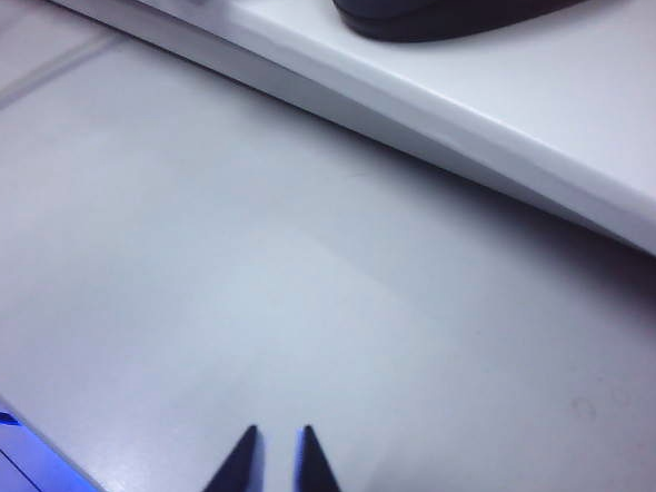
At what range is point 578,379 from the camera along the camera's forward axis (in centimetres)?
15.3

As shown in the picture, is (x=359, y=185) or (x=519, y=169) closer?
(x=519, y=169)

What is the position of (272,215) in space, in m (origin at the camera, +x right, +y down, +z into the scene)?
(-0.021, -0.012, 0.190)

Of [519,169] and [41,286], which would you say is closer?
[519,169]

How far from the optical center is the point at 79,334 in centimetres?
16.4

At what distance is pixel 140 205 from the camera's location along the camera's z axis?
19.4 cm

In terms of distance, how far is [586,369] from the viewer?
0.508 feet

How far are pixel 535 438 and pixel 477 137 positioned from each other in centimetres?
8.6

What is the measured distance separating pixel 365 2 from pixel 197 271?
0.10 metres

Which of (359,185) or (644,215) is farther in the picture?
(359,185)

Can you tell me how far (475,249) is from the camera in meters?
0.18

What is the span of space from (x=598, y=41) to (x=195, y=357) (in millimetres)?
161

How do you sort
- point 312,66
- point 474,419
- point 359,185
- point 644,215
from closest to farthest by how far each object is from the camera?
1. point 644,215
2. point 474,419
3. point 312,66
4. point 359,185

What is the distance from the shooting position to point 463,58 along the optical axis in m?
0.15

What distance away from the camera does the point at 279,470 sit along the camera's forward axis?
0.14 m

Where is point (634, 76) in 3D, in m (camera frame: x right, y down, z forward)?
(0.090, -0.050, 0.149)

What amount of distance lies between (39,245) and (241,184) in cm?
7.6

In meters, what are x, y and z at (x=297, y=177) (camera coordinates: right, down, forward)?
(-0.012, -0.027, 0.200)

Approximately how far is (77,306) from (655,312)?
0.624 feet

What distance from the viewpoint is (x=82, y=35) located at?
0.850 feet

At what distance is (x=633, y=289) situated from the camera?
0.17 m

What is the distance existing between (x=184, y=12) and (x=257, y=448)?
0.546 ft

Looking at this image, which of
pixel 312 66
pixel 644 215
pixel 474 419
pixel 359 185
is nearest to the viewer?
pixel 644 215
